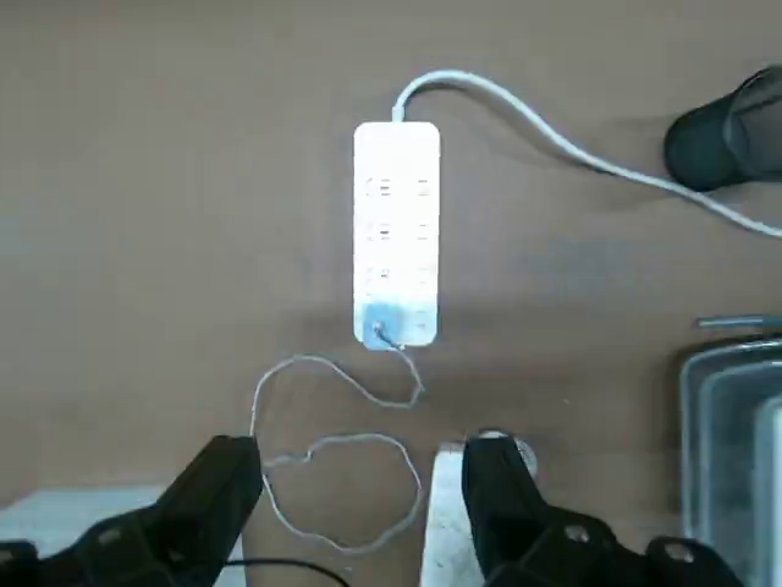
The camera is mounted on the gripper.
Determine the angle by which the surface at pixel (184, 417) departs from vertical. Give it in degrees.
90
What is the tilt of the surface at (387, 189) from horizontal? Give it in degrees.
2
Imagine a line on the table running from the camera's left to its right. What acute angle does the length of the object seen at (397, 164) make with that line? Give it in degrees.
90
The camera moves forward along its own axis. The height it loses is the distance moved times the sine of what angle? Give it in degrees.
84
